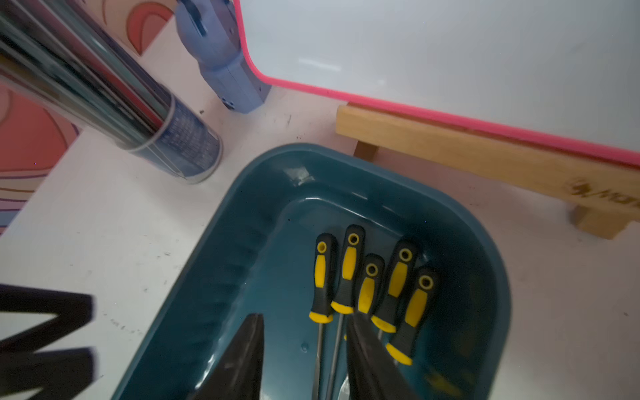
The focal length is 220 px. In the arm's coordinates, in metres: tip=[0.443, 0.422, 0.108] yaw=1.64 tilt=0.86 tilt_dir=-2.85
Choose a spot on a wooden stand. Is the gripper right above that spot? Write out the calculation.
Wooden stand: pixel (554, 178)
Where the gripper would land: (338, 313)
Gap right in the image ≈ 0.124 m
Gap up in the image ≈ 0.068 m
Image right, in the arm's axes = (cos(yaw), sin(yaw)) = (cos(1.64), sin(1.64)) = (-0.069, 0.998)
Image up, in the arm's axes = (-sin(yaw), cos(yaw)) = (-0.998, -0.069)
Move = gap right * image right + gap up * image up = 0.124 * (-0.069, 0.998) + 0.068 * (-0.998, -0.069) = (-0.076, 0.119) m
New position = tip + move = (0.443, 0.422) + (-0.076, 0.119) = (0.367, 0.541) m
Distance to move = sqrt((-0.076)^2 + 0.119^2) = 0.141 m
Lined up (within 0.02 m)? 0.141 >= 0.02, so no
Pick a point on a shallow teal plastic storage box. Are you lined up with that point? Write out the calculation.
Shallow teal plastic storage box: pixel (305, 190)
Where the gripper would land: (338, 313)
Gap right in the image ≈ -0.028 m
Gap up in the image ≈ 0.094 m
Image right, in the arm's axes = (cos(yaw), sin(yaw)) = (cos(1.64), sin(1.64)) = (-0.069, 0.998)
Image up, in the arm's axes = (-sin(yaw), cos(yaw)) = (-0.998, -0.069)
Move = gap right * image right + gap up * image up = -0.028 * (-0.069, 0.998) + 0.094 * (-0.998, -0.069) = (-0.092, -0.034) m
New position = tip + move = (0.443, 0.422) + (-0.092, -0.034) = (0.351, 0.388) m
Distance to move = sqrt((-0.092)^2 + (-0.034)^2) = 0.098 m
Lined up (within 0.02 m)? 0.098 >= 0.02, so no
